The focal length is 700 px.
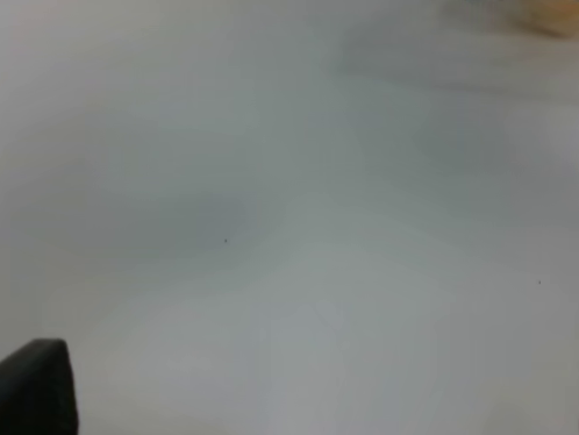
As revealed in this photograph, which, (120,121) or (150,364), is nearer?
(150,364)

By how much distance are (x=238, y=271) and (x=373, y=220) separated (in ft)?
0.309

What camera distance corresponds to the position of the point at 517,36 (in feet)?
1.851

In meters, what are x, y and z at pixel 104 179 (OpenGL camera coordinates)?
(-0.120, 0.025, -0.463)

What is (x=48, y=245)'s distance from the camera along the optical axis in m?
0.433

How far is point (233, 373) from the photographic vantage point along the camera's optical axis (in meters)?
0.388

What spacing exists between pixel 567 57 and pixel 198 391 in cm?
38.5

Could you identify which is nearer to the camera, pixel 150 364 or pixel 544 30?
pixel 150 364

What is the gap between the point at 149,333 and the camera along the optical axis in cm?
40.1

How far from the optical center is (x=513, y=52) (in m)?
0.552

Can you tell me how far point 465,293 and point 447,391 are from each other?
6.5cm

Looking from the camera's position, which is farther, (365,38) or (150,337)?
(365,38)

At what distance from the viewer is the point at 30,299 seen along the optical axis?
412mm

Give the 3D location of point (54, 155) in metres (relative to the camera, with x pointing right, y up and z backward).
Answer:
(-0.155, 0.041, -0.473)

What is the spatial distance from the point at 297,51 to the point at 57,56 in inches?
6.94

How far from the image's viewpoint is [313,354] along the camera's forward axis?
1.301 feet

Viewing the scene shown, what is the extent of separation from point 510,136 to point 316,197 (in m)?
0.152

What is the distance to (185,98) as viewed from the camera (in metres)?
0.509

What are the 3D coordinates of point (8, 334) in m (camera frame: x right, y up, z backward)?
(-0.155, -0.064, -0.398)

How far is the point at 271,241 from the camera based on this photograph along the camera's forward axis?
1.444 ft

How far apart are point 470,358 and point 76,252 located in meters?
0.240
